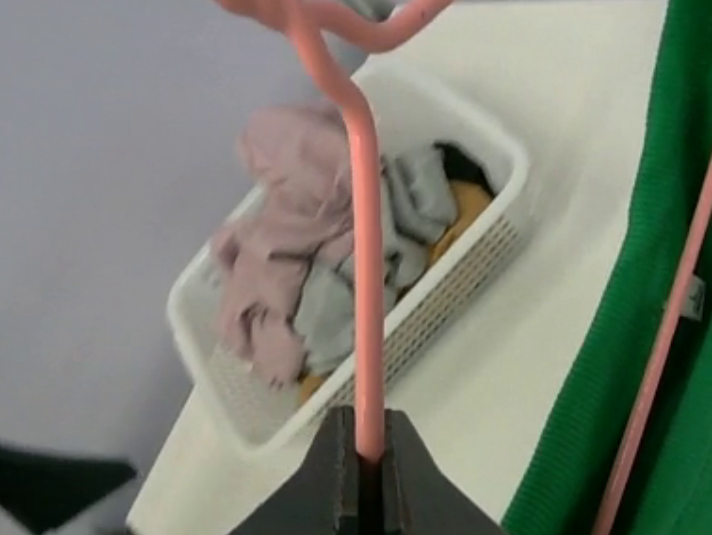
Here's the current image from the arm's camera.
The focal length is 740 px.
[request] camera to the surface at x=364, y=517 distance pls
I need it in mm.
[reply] 91 millimetres from the camera.
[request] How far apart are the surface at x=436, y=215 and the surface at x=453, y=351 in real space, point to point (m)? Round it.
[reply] Approximately 0.13 metres.
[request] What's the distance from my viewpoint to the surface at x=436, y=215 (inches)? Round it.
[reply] 25 inches or so.
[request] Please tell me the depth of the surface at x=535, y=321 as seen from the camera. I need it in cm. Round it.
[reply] 62 centimetres, roughly.
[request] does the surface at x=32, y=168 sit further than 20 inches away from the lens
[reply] yes
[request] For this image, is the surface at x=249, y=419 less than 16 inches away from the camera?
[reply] no
